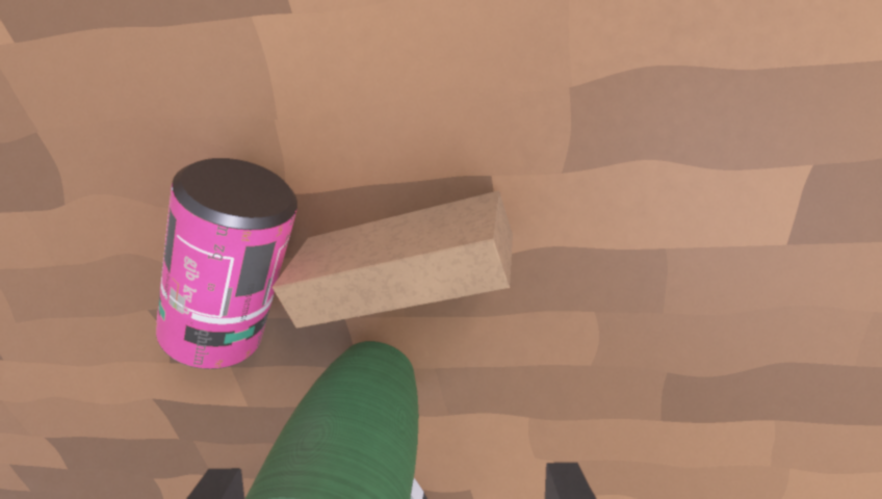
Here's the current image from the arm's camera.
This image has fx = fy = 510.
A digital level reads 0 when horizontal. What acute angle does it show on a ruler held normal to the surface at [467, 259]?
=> 90 degrees
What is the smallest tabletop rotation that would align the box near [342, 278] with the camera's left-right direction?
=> 19 degrees
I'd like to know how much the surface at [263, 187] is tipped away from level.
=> 90 degrees
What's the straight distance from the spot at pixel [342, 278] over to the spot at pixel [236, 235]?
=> 0.059 metres
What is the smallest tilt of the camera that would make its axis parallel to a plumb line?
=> 33 degrees
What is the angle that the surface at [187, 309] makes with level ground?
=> 5 degrees
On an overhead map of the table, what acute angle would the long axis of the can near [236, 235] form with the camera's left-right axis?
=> 68 degrees
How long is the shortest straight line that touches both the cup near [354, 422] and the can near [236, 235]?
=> 0.045 metres
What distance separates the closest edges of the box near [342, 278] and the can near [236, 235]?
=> 0.005 metres
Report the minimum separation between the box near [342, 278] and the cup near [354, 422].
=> 0.047 metres
